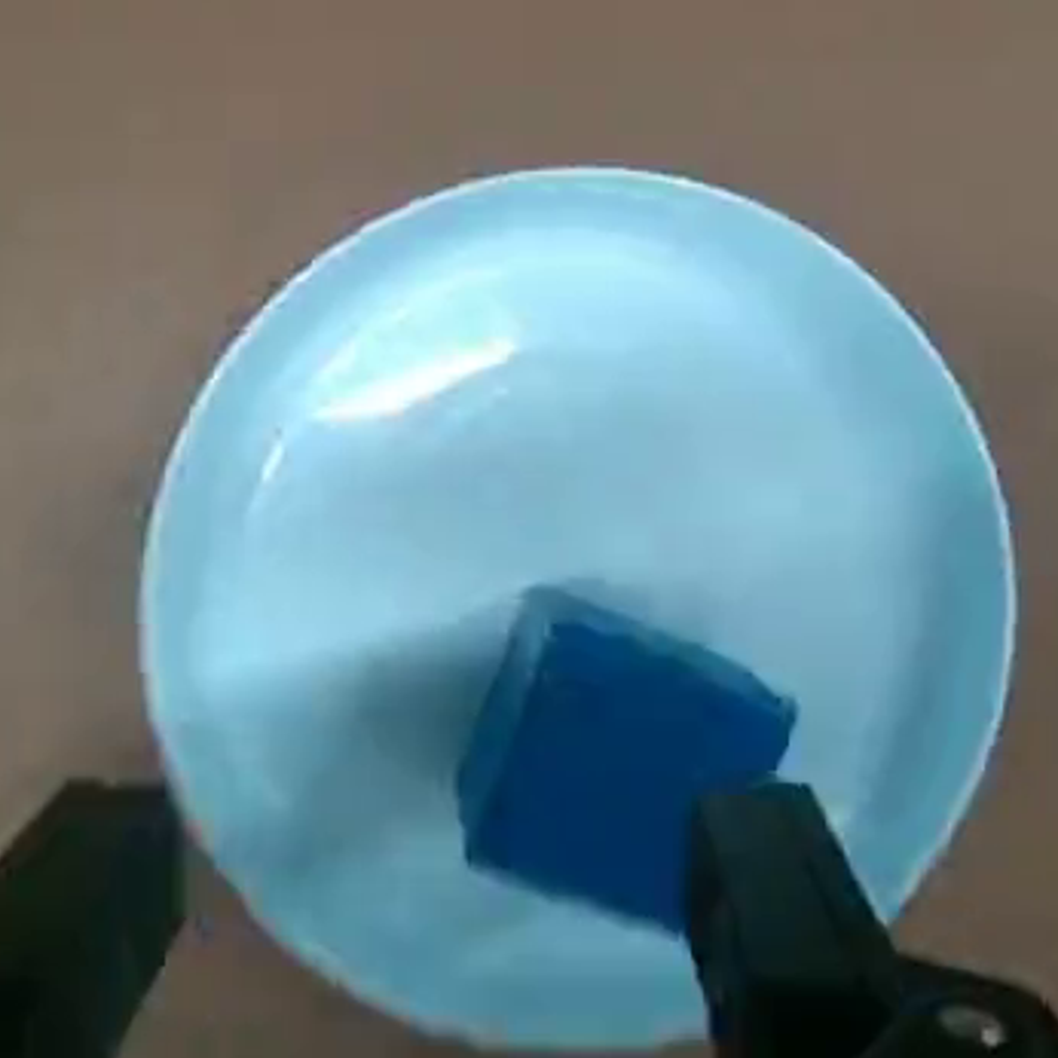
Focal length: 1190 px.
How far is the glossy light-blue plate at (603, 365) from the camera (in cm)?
25.4
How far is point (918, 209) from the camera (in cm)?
28.0
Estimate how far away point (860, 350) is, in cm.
26.6
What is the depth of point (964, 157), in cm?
28.2
